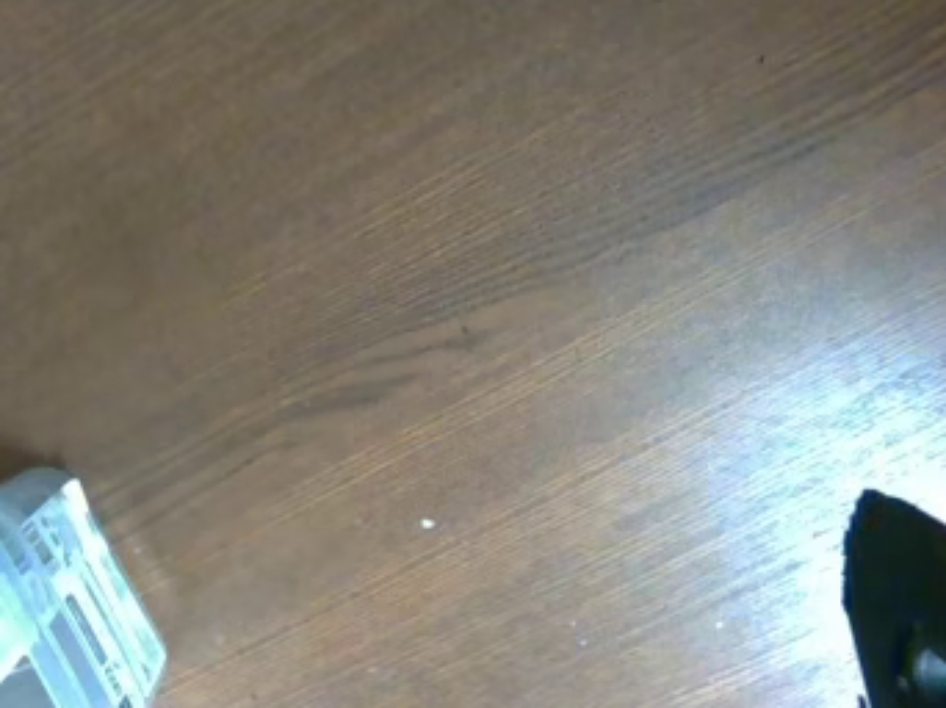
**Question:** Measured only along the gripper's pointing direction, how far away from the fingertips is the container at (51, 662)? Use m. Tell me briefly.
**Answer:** The container: 0.149 m.

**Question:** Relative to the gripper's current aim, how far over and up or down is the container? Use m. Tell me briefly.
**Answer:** 0.104 m left and 0.197 m down, roughly.

